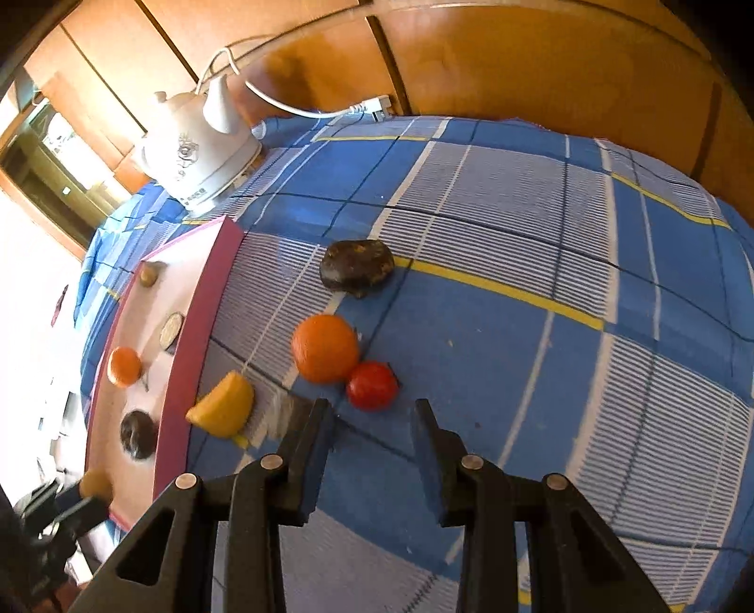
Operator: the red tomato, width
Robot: 28mm
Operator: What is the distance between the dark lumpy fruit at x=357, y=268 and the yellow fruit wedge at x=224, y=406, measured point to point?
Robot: 119mm
